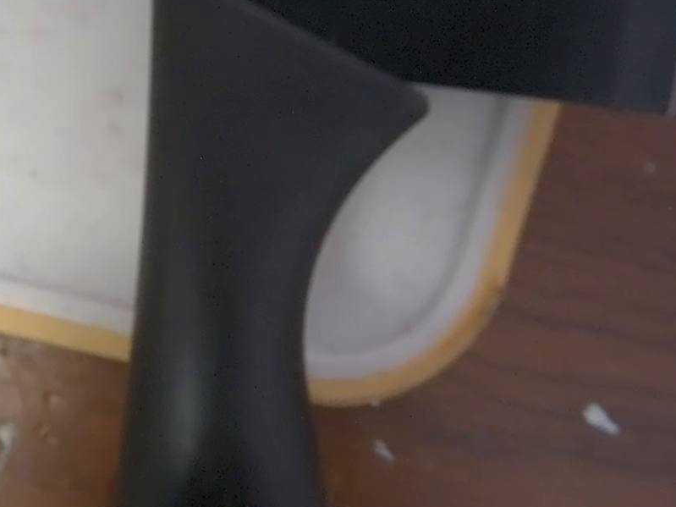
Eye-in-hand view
which is nearer, the spot at (30,31) or the spot at (596,413) -> the spot at (30,31)
which is nearer, the spot at (17,353) or the spot at (626,274) -> the spot at (17,353)
which is nearer, the spot at (403,309) or the spot at (138,116) -> the spot at (138,116)
what depth is the spot at (441,332) at
Give it in inches. -> 4.0 inches
